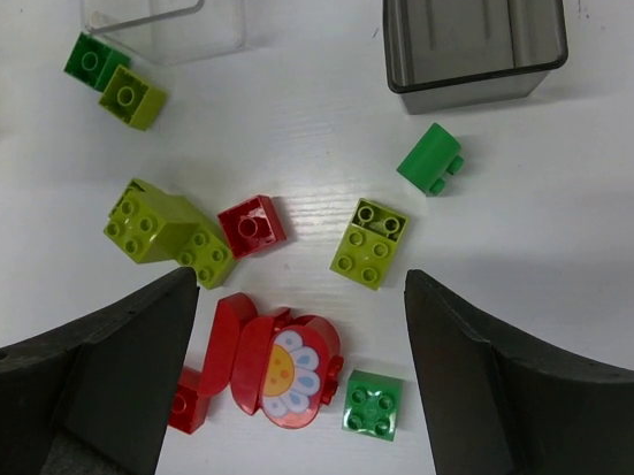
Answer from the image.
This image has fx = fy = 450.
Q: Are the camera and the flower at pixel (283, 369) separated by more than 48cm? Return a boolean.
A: False
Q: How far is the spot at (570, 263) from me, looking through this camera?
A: Roughly 25.7cm
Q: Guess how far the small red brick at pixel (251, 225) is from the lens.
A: Roughly 29.1cm
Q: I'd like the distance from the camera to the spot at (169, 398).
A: Roughly 12.8cm
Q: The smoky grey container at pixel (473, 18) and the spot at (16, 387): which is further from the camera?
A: The smoky grey container at pixel (473, 18)
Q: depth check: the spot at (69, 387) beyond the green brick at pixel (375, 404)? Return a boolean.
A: False
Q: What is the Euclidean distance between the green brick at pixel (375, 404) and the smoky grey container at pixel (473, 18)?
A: Roughly 23.7cm
